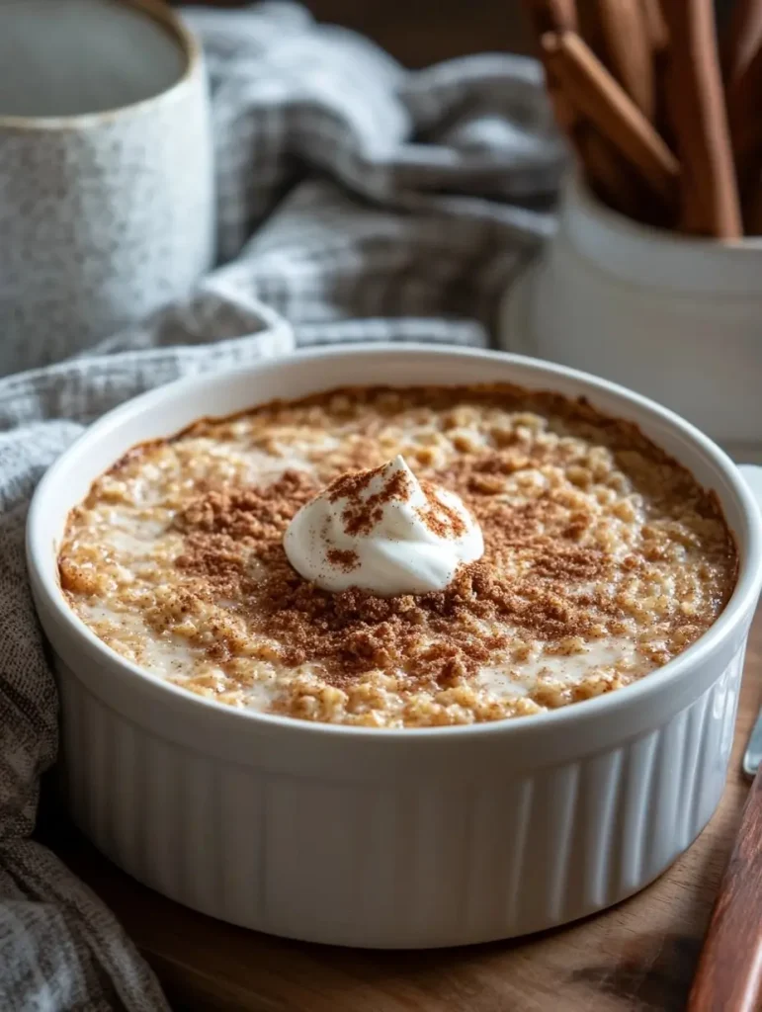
camera-to-cinnamon stick at pixel <610, 111> distance: 23.8 inches
camera-to-point at <42, 278> distance: 24.5 inches
camera-to-point at <510, 478> distance: 21.8 inches
